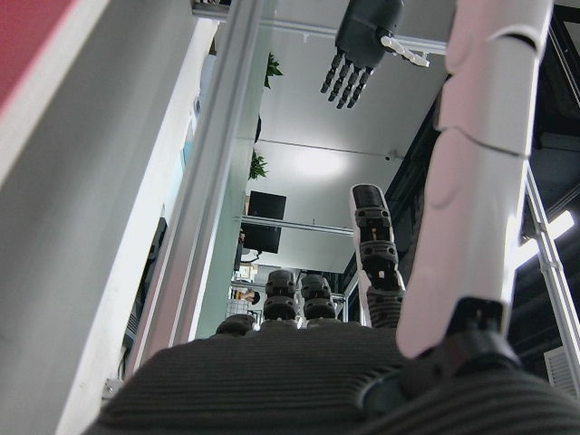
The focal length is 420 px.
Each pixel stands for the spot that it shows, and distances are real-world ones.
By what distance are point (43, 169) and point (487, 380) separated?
502 millimetres

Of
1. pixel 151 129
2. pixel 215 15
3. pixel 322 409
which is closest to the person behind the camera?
pixel 322 409

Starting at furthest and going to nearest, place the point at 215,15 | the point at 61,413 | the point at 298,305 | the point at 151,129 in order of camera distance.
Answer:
1. the point at 215,15
2. the point at 151,129
3. the point at 61,413
4. the point at 298,305

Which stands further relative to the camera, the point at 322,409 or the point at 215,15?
the point at 215,15

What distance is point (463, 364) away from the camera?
10.0 cm

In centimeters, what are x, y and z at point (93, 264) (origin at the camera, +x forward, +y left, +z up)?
(63.3, 29.7, -6.6)

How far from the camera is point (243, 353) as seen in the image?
11.5 cm

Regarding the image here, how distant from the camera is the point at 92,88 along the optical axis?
0.566m

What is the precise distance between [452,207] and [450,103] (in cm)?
3.7

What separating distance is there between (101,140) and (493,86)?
23.36 inches

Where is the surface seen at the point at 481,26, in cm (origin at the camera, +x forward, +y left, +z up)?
(14.1, -6.4, 6.5)

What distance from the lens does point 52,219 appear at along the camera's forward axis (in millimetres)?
500

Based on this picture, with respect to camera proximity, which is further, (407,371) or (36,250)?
(36,250)

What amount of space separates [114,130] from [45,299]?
0.279 metres

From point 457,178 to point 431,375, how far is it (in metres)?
0.057

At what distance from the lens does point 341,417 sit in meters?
0.098

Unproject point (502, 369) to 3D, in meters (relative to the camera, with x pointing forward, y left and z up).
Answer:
(0.097, -0.049, -0.035)

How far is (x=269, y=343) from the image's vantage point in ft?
0.394

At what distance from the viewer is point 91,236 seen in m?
0.615

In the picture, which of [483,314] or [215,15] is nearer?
[483,314]

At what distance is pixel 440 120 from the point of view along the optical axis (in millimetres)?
153

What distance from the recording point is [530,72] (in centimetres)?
13.5

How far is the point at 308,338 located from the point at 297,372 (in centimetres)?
1.6
